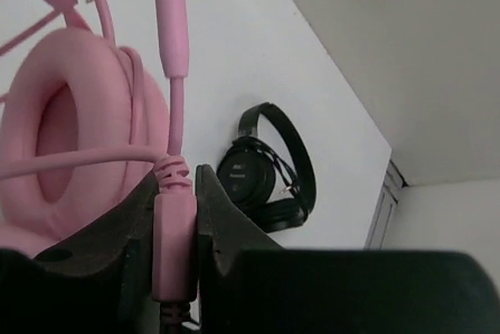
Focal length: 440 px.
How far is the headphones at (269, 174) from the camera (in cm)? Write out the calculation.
Actual span: about 13.9 cm
Edge pixels: (239, 124), (300, 226)
Span in the image = sqrt((300 - 239)^2 + (226 - 124)^2) = 119 px
Distance from the camera = focal length * actual span / span in the image = 440 * 13.9 / 119 = 51.4 cm
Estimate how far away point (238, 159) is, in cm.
50.1
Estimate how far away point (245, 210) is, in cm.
48.8
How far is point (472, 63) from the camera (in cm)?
62.9
